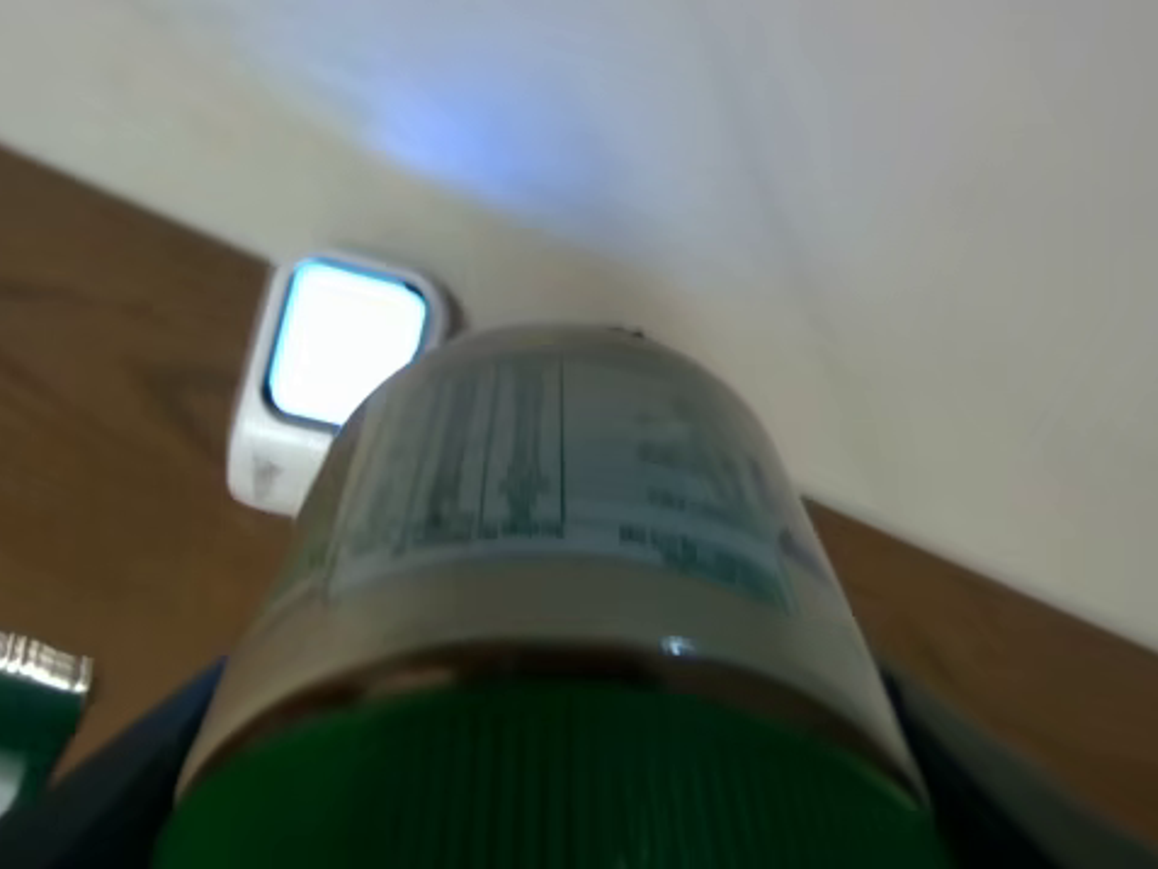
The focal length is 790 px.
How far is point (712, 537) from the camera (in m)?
0.07
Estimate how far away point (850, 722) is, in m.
0.07
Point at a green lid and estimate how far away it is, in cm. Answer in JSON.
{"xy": [511, 775], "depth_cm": 5.3}
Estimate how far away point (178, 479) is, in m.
0.42
